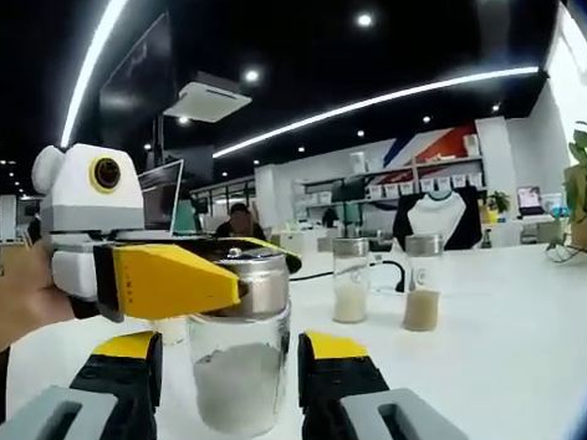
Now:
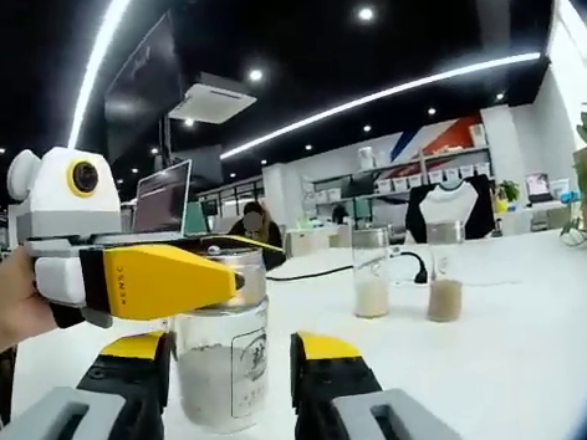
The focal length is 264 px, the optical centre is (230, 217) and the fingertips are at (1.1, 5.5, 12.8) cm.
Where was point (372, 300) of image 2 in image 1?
[350, 306]
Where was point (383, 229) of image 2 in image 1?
[365, 238]
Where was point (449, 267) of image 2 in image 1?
[428, 279]
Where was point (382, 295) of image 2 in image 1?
[360, 302]
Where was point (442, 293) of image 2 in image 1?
[419, 303]
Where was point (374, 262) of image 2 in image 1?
[354, 270]
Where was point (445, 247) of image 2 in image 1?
[424, 260]
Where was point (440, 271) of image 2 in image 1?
[419, 282]
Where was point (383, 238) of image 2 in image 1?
[363, 247]
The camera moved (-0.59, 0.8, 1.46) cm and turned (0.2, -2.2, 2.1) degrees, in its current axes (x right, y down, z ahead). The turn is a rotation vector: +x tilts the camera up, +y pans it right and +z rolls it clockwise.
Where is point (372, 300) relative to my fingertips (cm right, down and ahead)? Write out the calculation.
Same point in image 1: (350, 306)
Lens distortion: too large to triangulate
Depth by eye ≈ 30.2 cm
Right of the camera ≈ 19.0 cm
Down from the camera ≈ 11.1 cm
From the fingertips = (right, down, depth) − fingertips = (19.0, 11.1, 30.2) − (1.1, 5.5, 12.8) = (17.9, 5.6, 17.4) cm
Between the fingers? no
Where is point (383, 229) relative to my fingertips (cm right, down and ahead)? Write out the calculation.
Same point in image 1: (365, 238)
Lens distortion: too large to triangulate
Depth by eye ≈ 30.6 cm
Right of the camera ≈ 20.3 cm
Down from the camera ≈ 1.6 cm
From the fingertips = (right, down, depth) − fingertips = (20.3, 1.6, 30.6) − (1.1, 5.5, 12.8) = (19.2, -3.9, 17.8) cm
Between the fingers? no
